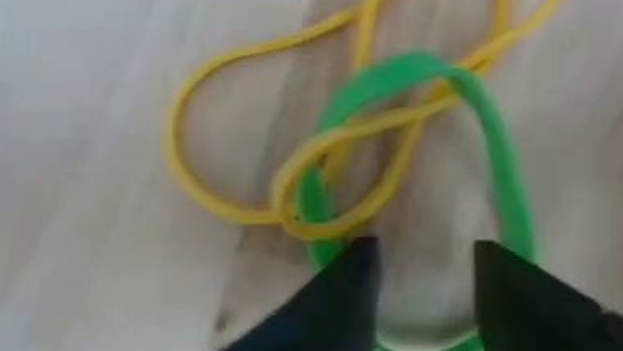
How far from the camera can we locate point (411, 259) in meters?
0.091

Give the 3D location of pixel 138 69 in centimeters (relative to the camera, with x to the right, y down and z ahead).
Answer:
(-2.5, -1.6, 8.0)

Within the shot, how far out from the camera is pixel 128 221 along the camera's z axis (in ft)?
0.280

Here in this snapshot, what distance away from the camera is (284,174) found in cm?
8.5

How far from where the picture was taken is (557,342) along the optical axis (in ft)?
0.211

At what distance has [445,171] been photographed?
0.087 meters

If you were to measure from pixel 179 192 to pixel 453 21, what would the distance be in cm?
5.1

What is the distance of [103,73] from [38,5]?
0.012 meters

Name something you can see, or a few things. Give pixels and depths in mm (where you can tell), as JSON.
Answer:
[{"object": "yellow rubber band", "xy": [320, 28]}, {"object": "wooden tabletop", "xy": [28, 67], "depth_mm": 79}, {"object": "green rubber band", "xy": [503, 190]}]

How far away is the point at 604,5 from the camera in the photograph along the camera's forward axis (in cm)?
8.2

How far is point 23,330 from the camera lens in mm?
89

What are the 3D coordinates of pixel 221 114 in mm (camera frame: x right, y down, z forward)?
(-14, -9, 82)

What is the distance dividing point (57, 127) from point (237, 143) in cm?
2.6

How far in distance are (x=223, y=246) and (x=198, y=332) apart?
1.6cm

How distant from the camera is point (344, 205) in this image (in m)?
0.088
